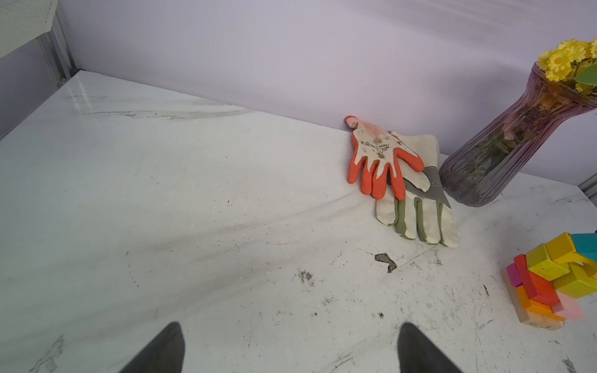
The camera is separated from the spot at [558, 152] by 24.1 in.
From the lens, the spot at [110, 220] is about 11.9 in away.
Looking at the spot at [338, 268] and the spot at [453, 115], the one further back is the spot at [453, 115].
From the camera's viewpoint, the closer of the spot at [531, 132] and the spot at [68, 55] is the spot at [531, 132].
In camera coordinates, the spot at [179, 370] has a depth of 3.6 in.
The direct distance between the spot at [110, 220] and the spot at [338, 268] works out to 11.1 in.
